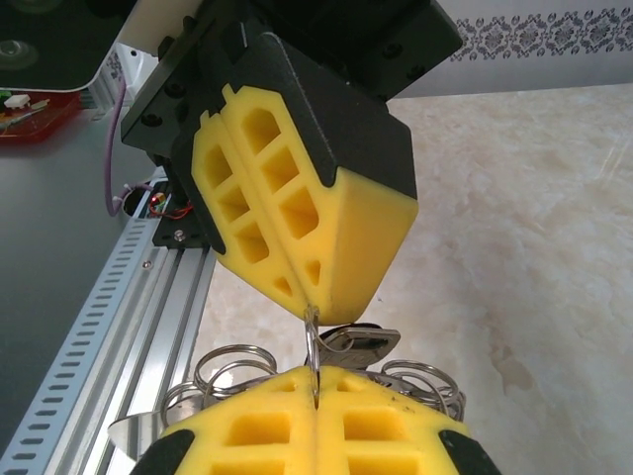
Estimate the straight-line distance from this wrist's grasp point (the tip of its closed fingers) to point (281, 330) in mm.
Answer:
279

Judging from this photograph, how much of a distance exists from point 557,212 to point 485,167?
0.366ft

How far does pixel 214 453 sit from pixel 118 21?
9.8cm

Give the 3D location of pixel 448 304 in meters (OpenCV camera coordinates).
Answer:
(0.127, 0.060, 0.373)

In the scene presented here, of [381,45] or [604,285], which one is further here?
[604,285]

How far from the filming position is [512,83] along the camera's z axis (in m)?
0.731

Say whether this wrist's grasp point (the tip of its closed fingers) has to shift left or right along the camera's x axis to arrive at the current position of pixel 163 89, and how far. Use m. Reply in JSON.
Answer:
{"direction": "left", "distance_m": 0.047}

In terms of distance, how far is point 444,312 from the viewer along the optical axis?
36.7 centimetres

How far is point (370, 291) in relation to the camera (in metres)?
0.104

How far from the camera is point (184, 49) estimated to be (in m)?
0.113

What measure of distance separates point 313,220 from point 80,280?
0.423 meters

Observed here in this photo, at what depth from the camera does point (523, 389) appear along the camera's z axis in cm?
31.0

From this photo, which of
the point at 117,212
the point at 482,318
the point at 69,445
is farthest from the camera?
the point at 117,212

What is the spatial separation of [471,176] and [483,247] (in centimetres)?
13.3

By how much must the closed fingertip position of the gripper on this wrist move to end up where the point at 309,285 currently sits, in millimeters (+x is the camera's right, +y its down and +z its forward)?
(-3, -24, 3)

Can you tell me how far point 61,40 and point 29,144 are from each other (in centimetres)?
72.8

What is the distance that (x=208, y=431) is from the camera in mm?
65

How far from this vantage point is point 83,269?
0.442 meters

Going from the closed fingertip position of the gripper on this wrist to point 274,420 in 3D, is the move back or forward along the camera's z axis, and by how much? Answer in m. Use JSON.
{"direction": "back", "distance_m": 0.021}

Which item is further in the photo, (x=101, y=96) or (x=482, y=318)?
(x=101, y=96)

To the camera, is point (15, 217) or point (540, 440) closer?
point (540, 440)

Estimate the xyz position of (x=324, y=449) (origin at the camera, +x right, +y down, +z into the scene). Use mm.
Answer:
(1, 32, 60)

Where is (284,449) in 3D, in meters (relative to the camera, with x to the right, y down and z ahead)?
(-0.005, 0.032, 0.060)

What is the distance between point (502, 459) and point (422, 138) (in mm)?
443

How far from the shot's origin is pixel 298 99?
0.087 m

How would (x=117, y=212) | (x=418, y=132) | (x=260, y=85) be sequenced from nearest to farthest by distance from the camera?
1. (x=260, y=85)
2. (x=117, y=212)
3. (x=418, y=132)

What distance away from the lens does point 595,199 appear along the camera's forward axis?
0.463 meters
